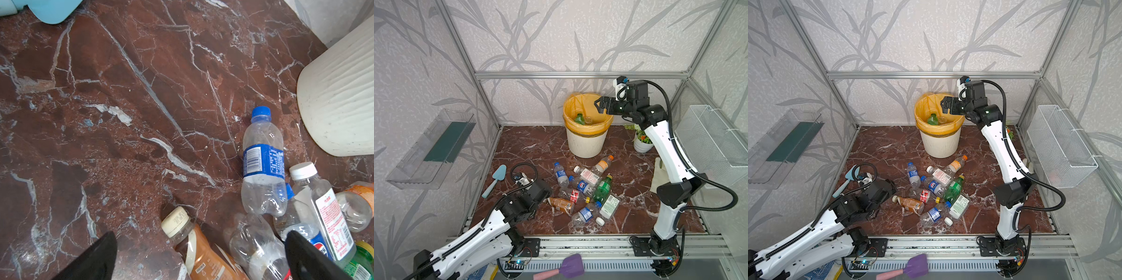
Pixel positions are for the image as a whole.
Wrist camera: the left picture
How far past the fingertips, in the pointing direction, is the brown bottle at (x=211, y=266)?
4.9 centimeters more.
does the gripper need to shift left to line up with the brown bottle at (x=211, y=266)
No
